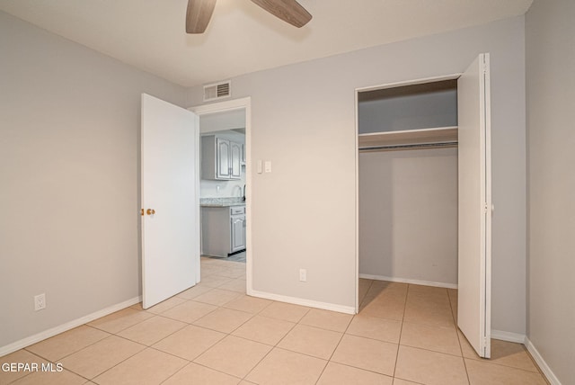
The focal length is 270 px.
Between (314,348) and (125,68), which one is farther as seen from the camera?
(125,68)

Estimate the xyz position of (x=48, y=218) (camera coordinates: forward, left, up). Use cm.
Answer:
(221, 195, -21)

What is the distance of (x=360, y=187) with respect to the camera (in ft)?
12.0

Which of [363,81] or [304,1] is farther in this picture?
[363,81]

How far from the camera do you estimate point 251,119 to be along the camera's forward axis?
3041 mm

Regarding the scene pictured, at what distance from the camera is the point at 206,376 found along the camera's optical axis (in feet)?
5.65

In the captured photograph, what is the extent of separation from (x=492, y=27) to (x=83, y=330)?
4.17 meters

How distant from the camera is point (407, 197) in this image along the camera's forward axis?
340 cm

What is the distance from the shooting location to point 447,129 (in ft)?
8.55

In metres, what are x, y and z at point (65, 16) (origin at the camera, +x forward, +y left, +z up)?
(2.05, 1.68, 1.33)

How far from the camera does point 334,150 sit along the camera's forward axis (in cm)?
265

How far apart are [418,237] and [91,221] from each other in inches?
140

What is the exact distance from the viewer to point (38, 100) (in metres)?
2.16

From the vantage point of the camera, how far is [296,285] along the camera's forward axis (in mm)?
2854

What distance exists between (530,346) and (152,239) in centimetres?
329

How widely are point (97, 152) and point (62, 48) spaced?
0.89 metres

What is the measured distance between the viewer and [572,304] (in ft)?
4.75

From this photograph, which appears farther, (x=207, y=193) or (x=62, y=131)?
(x=207, y=193)

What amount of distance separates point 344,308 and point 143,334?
179 cm

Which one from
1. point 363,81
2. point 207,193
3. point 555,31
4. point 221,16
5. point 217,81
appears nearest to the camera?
point 555,31

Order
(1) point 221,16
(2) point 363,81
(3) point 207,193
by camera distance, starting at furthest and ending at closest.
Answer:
(3) point 207,193, (2) point 363,81, (1) point 221,16

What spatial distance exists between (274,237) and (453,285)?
223cm

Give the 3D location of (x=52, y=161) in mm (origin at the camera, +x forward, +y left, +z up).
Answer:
(2244, 1939, 256)
